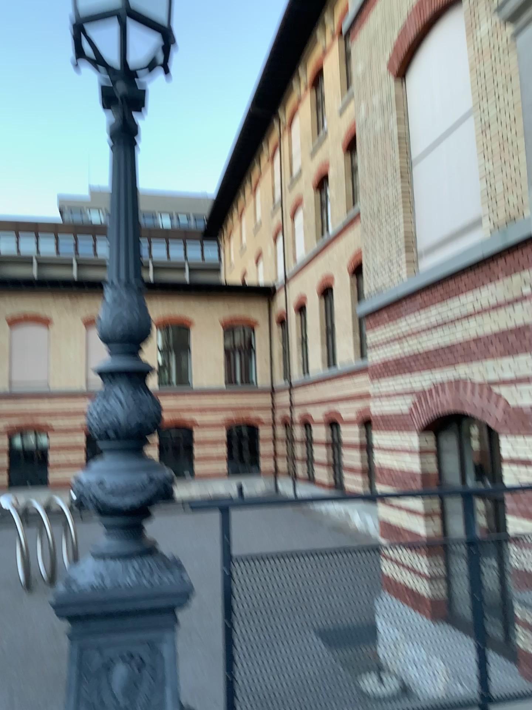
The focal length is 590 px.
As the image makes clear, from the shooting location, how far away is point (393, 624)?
245 cm

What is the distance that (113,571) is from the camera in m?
2.07

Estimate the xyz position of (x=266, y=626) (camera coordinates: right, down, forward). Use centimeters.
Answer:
(0, 110, 231)

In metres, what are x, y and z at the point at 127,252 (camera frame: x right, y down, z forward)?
(-0.55, -0.38, 2.36)

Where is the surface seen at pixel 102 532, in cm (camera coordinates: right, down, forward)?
(-60, 68, 216)

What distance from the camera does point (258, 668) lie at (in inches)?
88.7

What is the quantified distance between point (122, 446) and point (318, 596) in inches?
39.6

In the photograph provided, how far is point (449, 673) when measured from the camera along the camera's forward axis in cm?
243

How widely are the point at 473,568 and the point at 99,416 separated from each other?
1.70 meters

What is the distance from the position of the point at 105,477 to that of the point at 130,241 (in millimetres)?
930

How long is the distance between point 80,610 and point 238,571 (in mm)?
619

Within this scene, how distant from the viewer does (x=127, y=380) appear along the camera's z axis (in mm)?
2268

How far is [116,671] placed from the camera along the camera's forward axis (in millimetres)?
2002

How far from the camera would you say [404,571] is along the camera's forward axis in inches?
98.8

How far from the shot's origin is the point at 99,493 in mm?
2121

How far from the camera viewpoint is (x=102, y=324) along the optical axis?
2.36m
